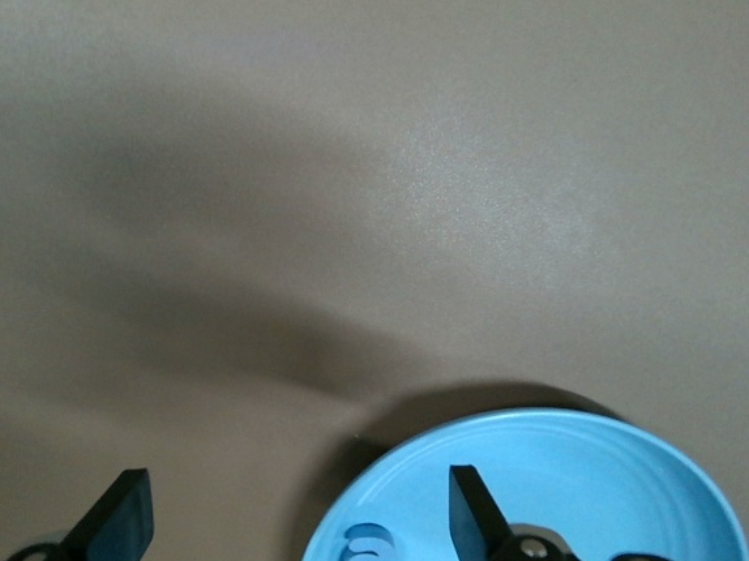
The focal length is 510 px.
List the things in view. Round blue dish-like object, black gripper fingers, plain grey-beige surface
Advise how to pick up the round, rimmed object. Grip it gently by its raised rim and keep it level while lifting.
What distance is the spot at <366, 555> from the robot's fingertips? 92 mm
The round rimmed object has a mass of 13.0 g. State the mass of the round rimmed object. The round rimmed object has a mass of 13.0 g.
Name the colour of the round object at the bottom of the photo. Light blue
